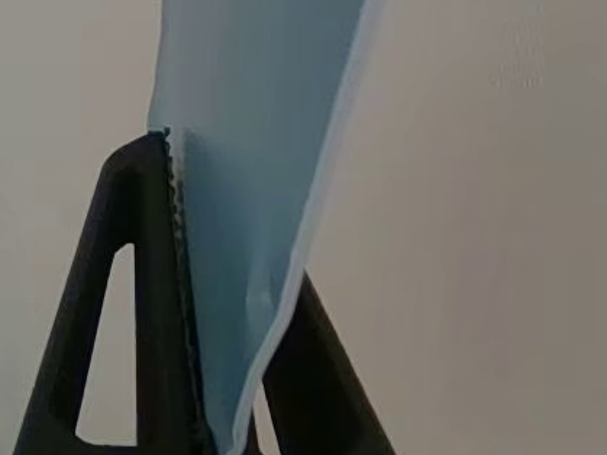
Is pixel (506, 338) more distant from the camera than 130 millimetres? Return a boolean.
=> True
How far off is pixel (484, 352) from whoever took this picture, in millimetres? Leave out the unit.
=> 322
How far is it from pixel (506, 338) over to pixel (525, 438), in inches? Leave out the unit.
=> 1.5
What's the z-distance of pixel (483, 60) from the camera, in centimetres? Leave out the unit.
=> 26.9
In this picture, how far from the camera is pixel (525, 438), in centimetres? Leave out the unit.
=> 32.8
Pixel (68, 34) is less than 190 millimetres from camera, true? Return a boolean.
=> False
